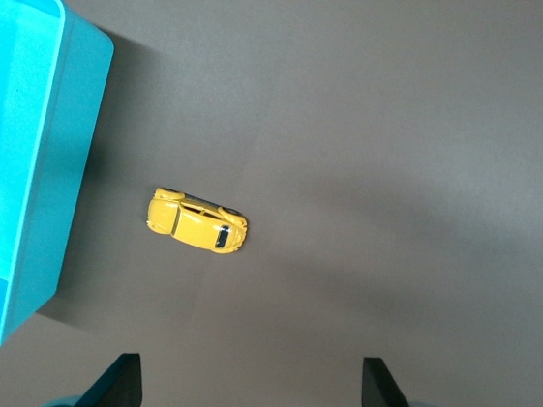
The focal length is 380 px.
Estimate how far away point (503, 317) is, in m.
0.428
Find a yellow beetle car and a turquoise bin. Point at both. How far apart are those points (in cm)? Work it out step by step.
Yellow beetle car: pixel (205, 224), depth ≈ 37.8 cm
Turquoise bin: pixel (35, 60), depth ≈ 37.4 cm
Difference across the image ≈ 23.8 cm
Depth difference = 37.8 - 37.4 = 0.4 cm
Straight-line distance = √(difference across the image² + depth difference²) = √(23.8² + 0.4²) = 23.8 cm
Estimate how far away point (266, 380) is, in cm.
46.5
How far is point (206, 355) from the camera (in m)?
0.459
